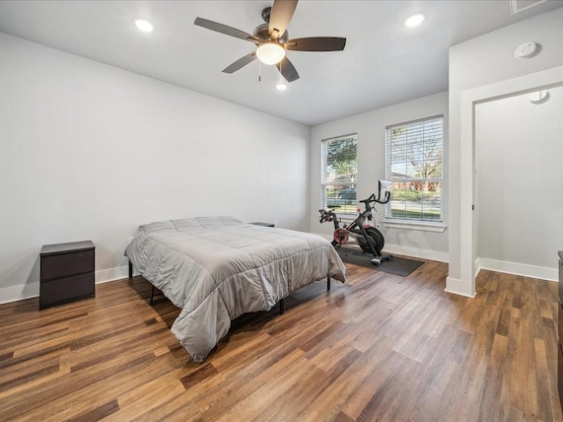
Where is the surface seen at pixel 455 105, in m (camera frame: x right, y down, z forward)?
(1.99, -1.22, 2.83)

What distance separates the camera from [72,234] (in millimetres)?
2882

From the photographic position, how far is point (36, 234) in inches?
105

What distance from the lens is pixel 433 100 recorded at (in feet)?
13.8

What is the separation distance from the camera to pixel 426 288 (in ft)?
9.84

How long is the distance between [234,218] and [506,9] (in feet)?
13.3

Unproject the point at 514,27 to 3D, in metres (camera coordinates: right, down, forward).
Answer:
(2.30, -1.82, 2.45)

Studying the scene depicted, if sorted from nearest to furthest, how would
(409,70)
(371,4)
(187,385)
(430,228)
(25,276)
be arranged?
(187,385) < (371,4) < (25,276) < (409,70) < (430,228)

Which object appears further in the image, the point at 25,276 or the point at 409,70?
the point at 409,70

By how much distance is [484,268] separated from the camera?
3.75m

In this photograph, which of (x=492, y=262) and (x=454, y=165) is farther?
(x=492, y=262)

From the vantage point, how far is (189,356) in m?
1.73

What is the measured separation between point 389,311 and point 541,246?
8.60 ft

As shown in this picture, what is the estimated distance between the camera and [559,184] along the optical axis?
319 centimetres

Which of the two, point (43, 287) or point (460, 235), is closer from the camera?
point (43, 287)

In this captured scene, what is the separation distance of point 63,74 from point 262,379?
3.87 meters

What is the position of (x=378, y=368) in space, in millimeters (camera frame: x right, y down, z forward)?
(647, 1056, 1637)

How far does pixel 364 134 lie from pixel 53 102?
499cm

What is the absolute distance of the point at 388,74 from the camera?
347cm

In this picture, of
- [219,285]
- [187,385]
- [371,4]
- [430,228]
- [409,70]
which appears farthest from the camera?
[430,228]

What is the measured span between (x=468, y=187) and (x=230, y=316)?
2848 mm

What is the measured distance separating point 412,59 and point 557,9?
3.93 feet

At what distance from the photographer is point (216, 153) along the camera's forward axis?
4.23 m
